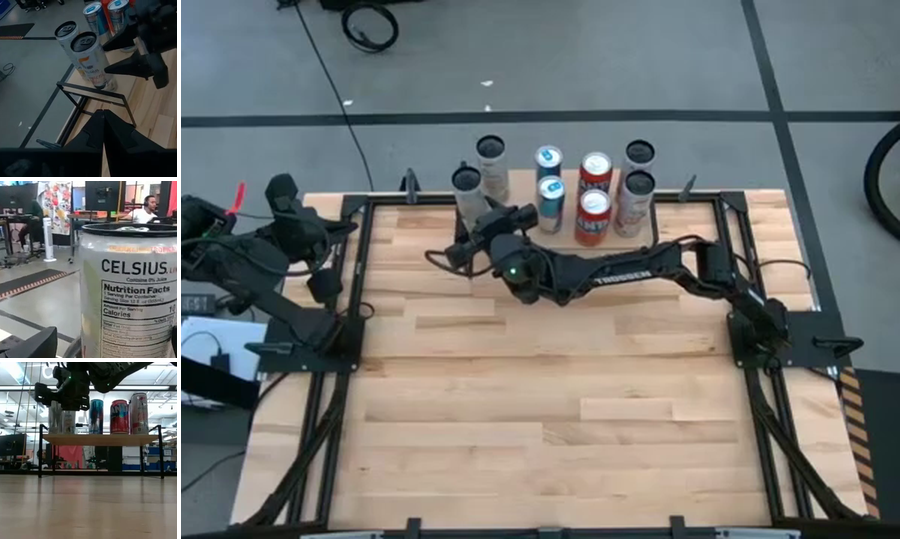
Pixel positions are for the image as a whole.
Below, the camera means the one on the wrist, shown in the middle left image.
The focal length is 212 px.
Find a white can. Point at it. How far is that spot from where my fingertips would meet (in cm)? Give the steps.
Where the fingertips would meet: at (117, 333), depth ≈ 10.9 cm
White can: at (133, 315), depth ≈ 9.5 cm
Ahead = object depth − fingertip depth = 9.5 − 10.9 = -1.4 cm
Right of the fingertips ≈ 0.6 cm
Down from the fingertips ≈ -1.1 cm
Distance = √(ahead² + right² + down²) = √((-1.4)² + 0.6² + (-1.1)²) = 1.9 cm
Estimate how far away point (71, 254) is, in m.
4.764
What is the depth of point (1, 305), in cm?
257.2
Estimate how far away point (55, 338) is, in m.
0.101
